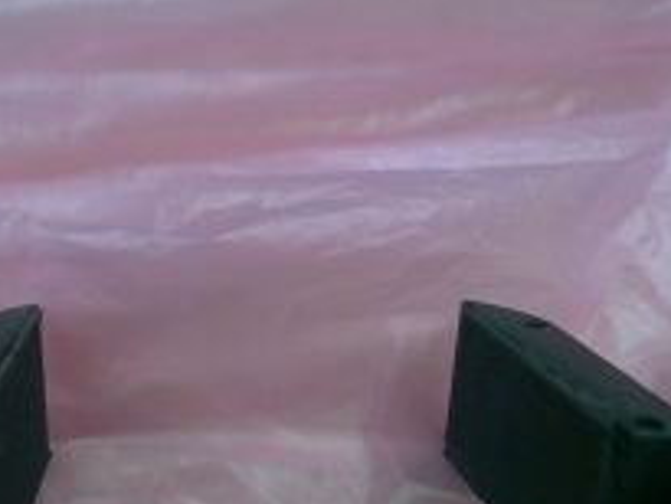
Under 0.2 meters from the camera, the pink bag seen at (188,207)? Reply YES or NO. YES
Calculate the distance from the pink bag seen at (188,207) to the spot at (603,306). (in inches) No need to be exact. about 3 inches
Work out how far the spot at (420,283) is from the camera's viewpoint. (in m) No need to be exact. about 0.13 meters
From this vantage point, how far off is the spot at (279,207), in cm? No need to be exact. about 13 centimeters
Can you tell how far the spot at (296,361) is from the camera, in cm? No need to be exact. about 12 centimeters
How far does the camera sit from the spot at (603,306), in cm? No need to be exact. about 14 centimeters
